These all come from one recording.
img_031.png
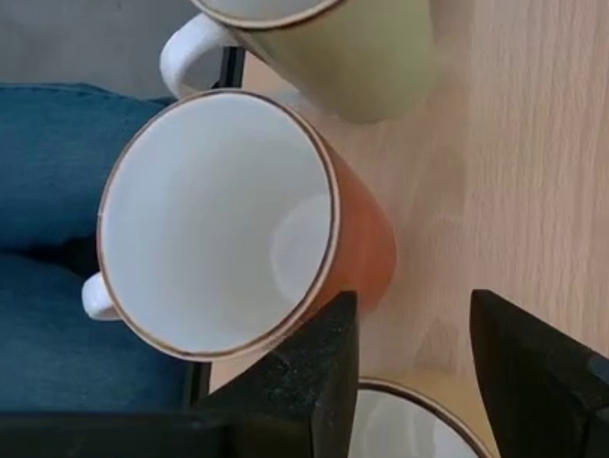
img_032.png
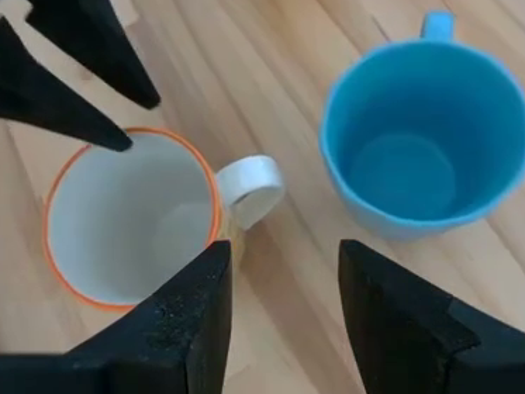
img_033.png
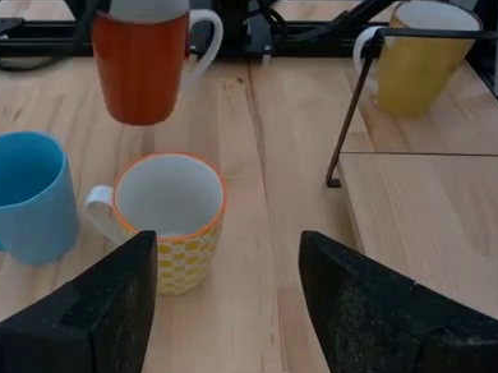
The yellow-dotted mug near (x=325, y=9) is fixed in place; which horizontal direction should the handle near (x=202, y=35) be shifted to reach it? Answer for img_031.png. Right.
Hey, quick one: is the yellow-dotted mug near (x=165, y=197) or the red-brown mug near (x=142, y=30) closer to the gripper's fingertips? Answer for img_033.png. The yellow-dotted mug.
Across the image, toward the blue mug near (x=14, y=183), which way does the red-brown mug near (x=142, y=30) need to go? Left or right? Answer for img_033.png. Left.
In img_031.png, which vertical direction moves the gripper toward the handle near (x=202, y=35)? Up.
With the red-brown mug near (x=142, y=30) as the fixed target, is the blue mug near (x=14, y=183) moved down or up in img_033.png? Up.
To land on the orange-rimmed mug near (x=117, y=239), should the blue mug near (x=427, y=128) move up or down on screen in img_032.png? Down.
